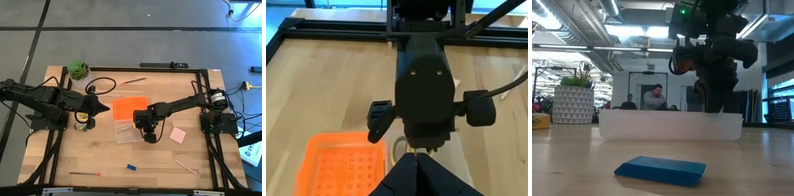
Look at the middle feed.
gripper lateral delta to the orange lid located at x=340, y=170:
Left 101 mm
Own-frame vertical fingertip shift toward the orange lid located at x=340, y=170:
Down
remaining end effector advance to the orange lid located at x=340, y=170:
273 mm
